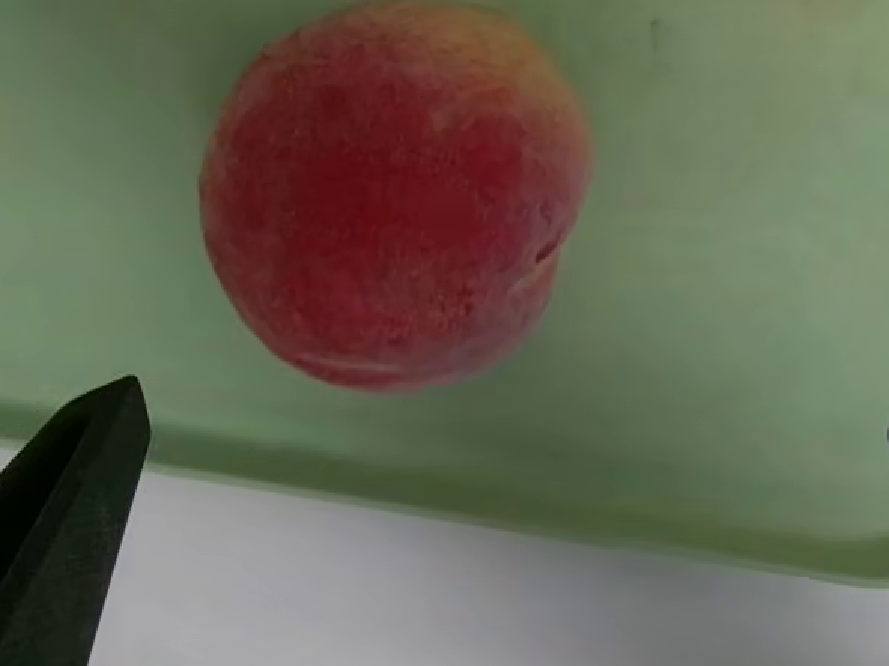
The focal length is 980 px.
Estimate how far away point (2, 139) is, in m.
0.22
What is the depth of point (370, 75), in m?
0.15
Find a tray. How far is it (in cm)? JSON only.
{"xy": [740, 432], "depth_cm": 23.5}
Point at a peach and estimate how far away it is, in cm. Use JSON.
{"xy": [394, 193], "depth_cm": 15.2}
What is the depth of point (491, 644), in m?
0.27
